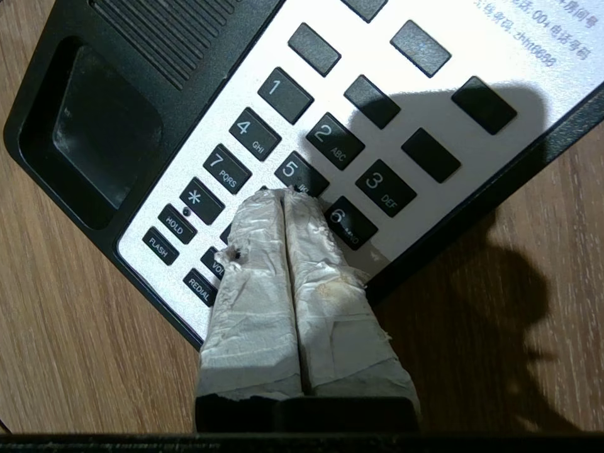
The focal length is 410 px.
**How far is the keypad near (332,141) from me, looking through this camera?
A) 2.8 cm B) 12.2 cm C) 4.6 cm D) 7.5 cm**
B

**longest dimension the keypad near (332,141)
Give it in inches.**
0.6 in

